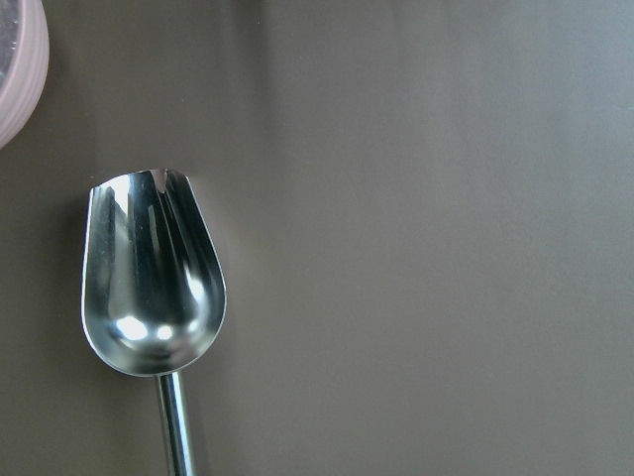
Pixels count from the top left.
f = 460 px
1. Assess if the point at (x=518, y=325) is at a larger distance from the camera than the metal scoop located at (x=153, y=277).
Yes
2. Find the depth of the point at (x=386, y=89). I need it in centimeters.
It's 36.0 centimeters away.
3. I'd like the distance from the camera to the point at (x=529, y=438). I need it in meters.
0.375 meters from the camera.
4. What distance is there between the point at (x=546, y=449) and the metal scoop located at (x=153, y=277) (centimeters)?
Around 34.2 centimeters, point to point.
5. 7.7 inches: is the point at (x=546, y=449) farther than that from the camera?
Yes
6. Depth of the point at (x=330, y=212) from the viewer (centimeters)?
Close to 35.8 centimeters.
